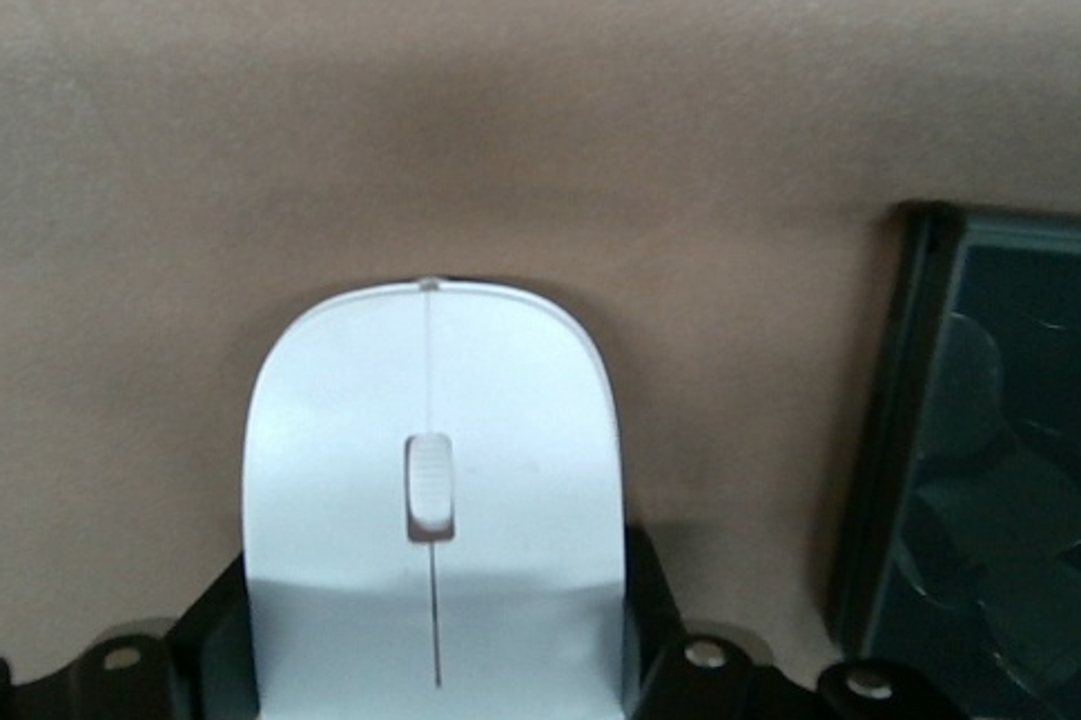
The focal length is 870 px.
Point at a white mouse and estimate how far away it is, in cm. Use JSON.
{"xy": [435, 556], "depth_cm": 12.8}
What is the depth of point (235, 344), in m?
0.140
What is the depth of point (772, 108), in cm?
12.9
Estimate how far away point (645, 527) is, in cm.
14.7
